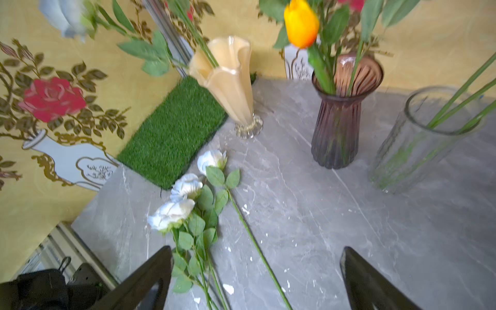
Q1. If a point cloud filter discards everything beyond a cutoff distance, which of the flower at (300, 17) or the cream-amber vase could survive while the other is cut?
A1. The flower

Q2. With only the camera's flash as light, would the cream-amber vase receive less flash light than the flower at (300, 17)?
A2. Yes

